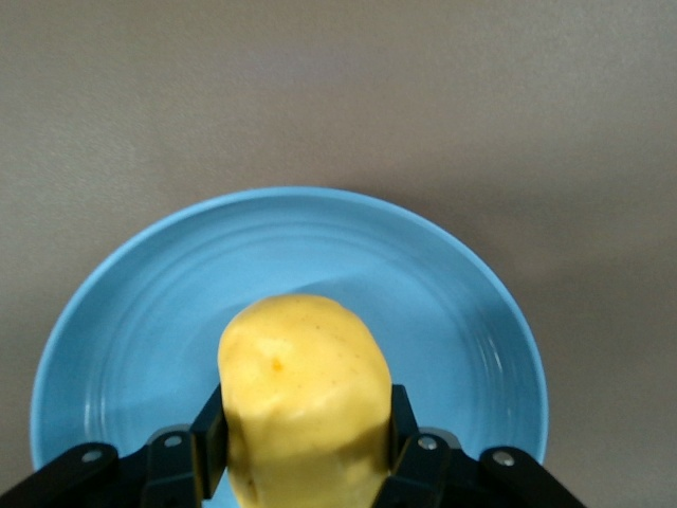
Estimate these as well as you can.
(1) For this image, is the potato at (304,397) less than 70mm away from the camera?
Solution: Nope
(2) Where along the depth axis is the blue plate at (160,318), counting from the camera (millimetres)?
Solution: 166
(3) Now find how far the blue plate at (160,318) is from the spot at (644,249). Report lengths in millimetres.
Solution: 208
